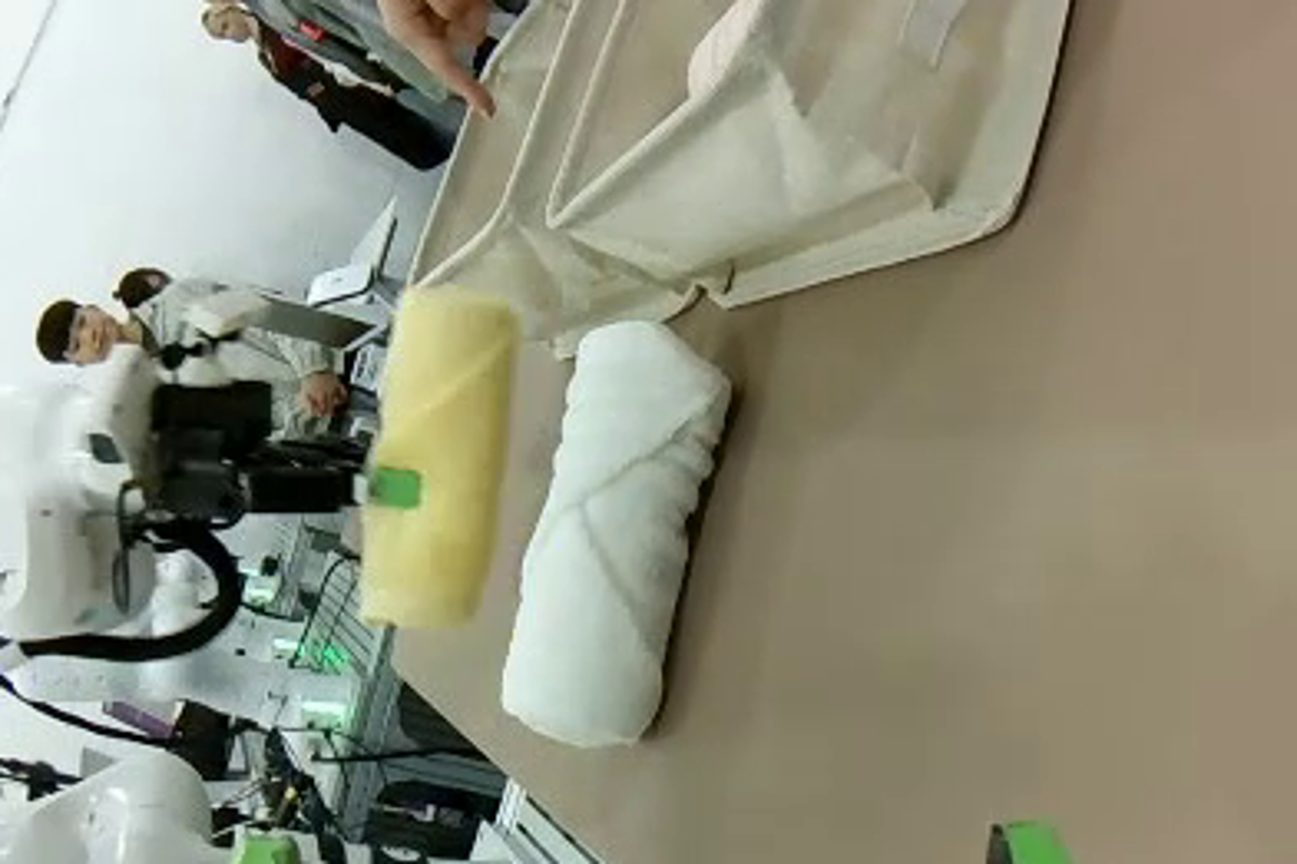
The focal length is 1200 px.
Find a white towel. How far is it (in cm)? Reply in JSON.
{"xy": [623, 541], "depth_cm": 59.2}
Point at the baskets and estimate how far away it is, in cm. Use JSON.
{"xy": [832, 24], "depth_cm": 41.0}
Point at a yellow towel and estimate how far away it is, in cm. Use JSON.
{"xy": [435, 458], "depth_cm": 72.8}
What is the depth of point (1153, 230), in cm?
37.9
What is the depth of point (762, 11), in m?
0.395
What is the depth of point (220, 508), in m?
0.734
